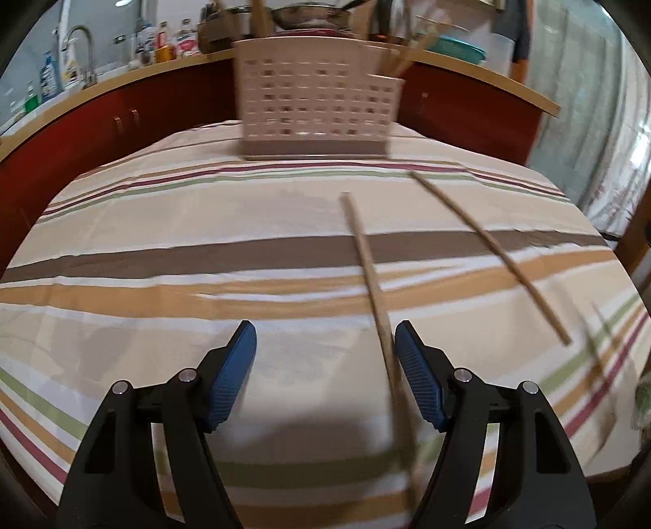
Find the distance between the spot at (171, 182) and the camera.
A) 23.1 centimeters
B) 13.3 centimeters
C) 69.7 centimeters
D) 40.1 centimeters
A) 23.1 centimeters
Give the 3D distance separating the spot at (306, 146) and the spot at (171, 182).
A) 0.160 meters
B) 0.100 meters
A) 0.160 meters
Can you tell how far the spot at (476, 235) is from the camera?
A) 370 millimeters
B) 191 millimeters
B) 191 millimeters
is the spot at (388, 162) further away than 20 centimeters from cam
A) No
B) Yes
B) Yes
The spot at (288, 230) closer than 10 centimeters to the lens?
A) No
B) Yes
A) No
